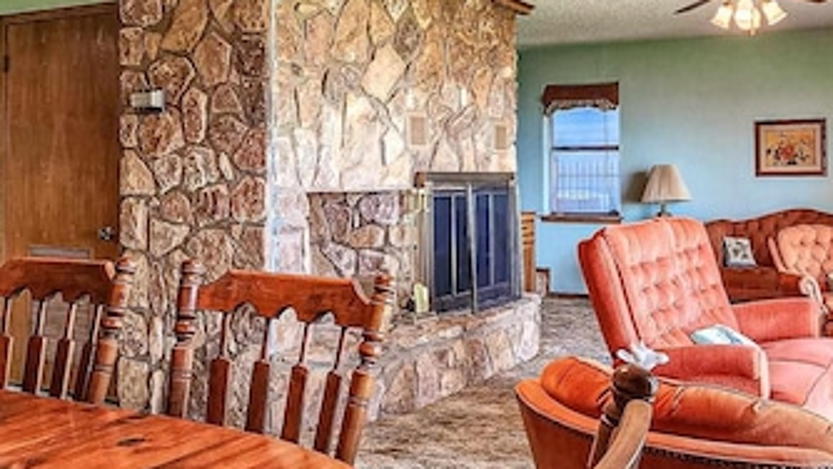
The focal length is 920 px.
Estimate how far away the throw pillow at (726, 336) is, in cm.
393.8
